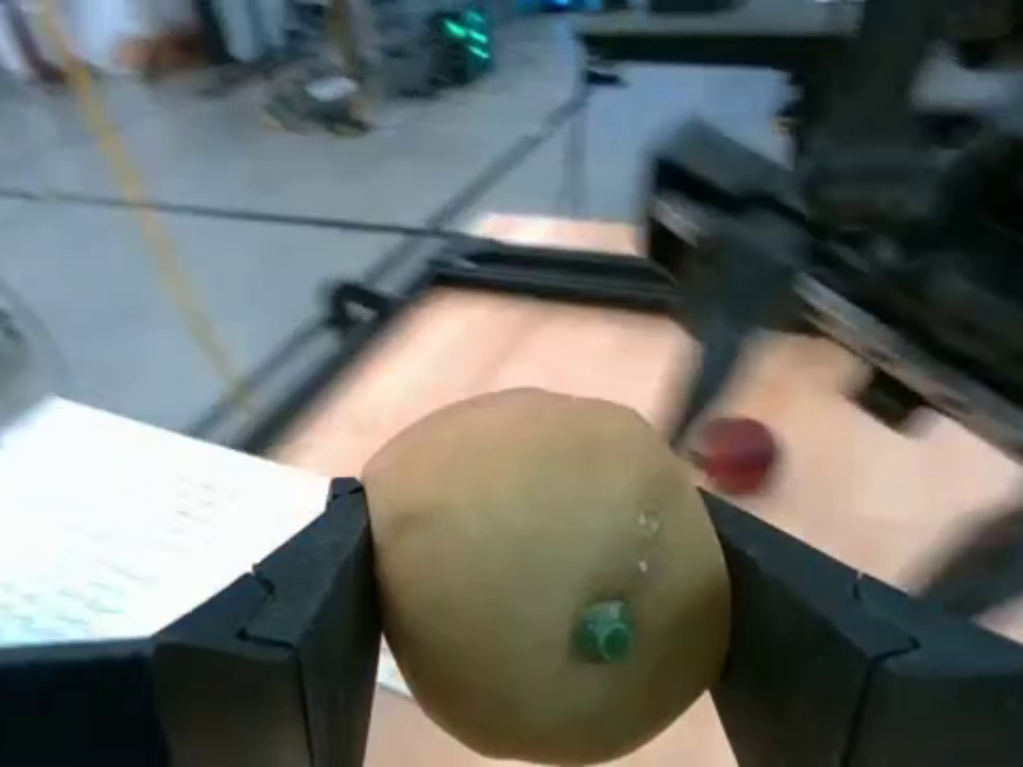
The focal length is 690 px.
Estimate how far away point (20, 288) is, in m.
2.989
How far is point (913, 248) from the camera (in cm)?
16.9
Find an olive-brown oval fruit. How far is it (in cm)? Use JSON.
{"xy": [544, 574], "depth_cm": 8.0}
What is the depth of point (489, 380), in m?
0.570
